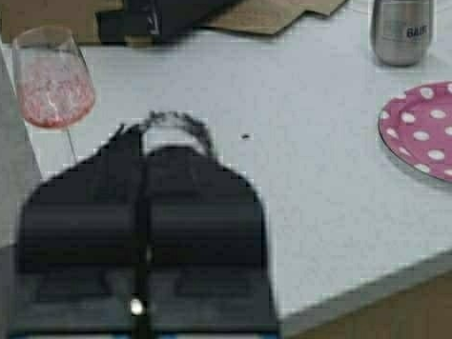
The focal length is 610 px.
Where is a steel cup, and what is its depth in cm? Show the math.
Location: (403, 24)
Opposite edges: (371, 22), (434, 24)
Span in the image = sqrt((434 - 371)^2 + (24 - 22)^2) = 63 px
True span: about 8.3 cm
Depth = focal length * true span / span in the image = 610 * 8.3 / 63 = 80.4 cm
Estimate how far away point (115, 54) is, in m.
1.002
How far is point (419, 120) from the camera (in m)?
0.757
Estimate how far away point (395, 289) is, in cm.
57.6
